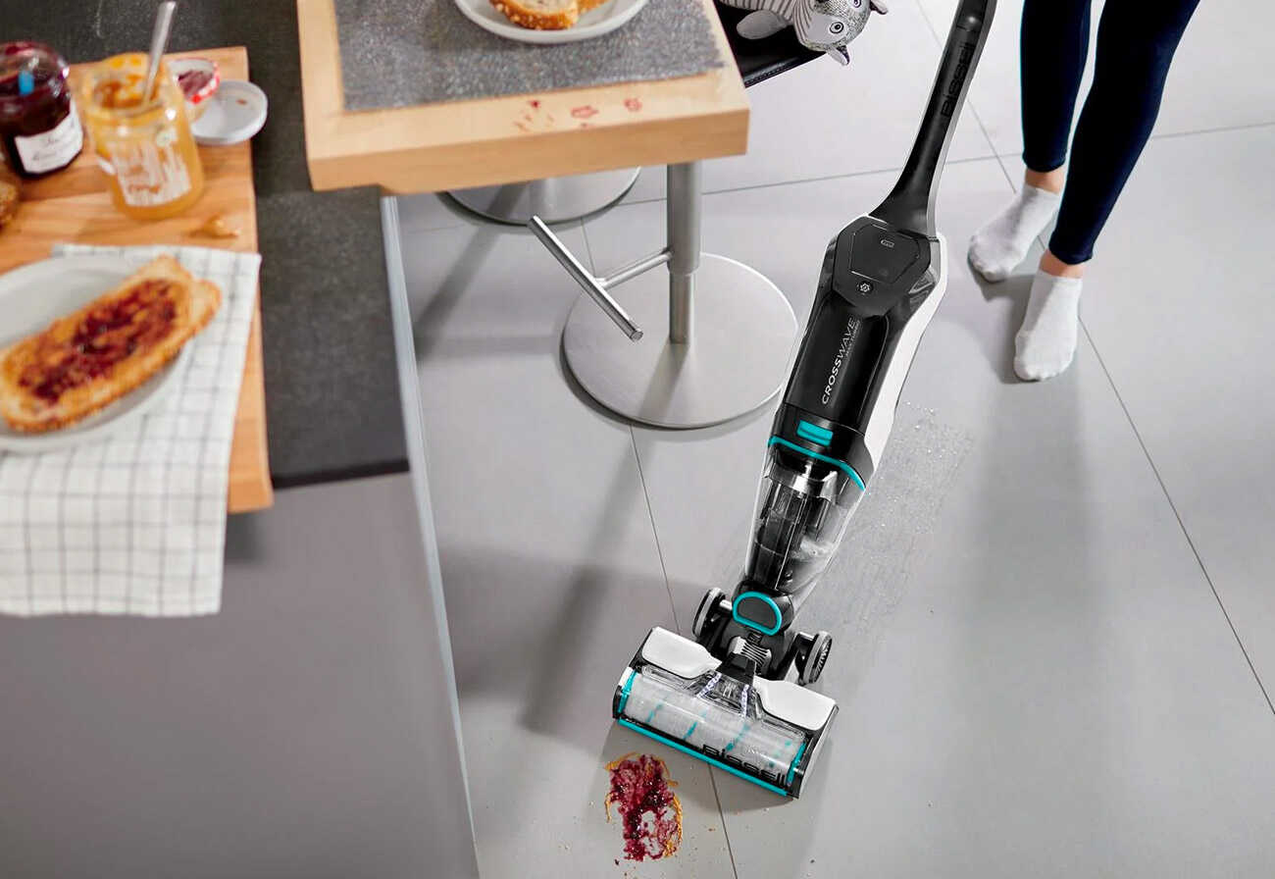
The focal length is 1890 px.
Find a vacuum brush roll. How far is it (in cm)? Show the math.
Position in the image: (719, 713)
Opposite edges: (625, 670), (811, 754)
Span in the image = √((811 − 625)² + (754 − 670)²) = 204 px
Real span ≈ 26.0 cm
Depth = focal length × real span ÷ span in the image = 1890 × 26.0 ÷ 204 = 240.9 cm
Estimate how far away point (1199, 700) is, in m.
2.529
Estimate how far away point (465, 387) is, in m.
2.854
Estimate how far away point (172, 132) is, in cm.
192.7
